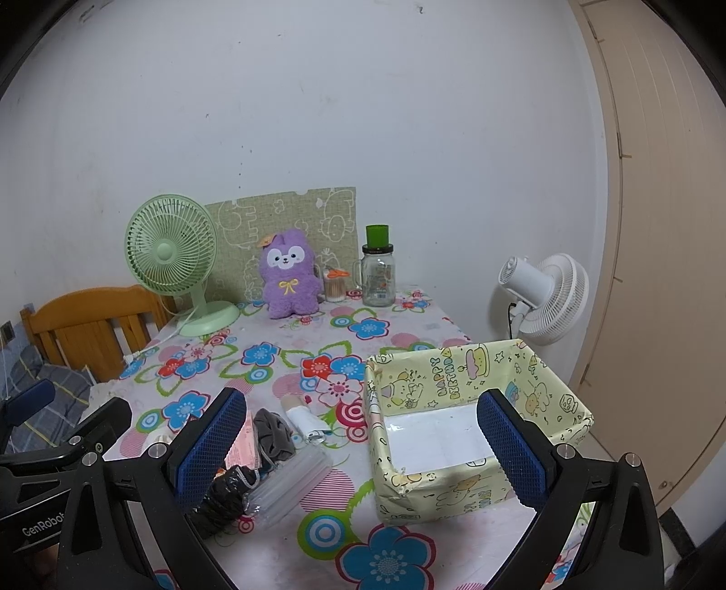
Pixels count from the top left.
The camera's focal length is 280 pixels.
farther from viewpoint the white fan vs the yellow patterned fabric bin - the white fan
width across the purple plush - 124 millimetres
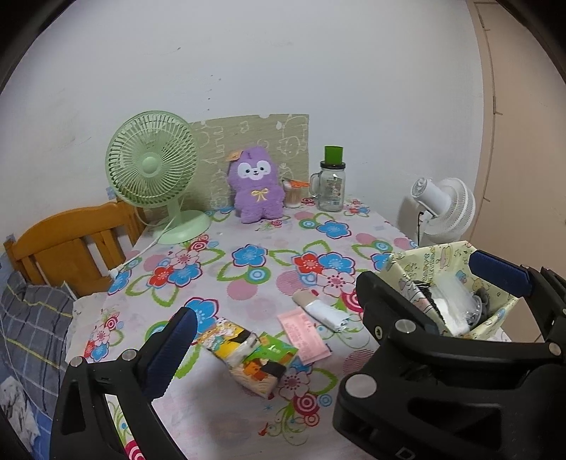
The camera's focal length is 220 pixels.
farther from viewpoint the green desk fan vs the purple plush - the purple plush
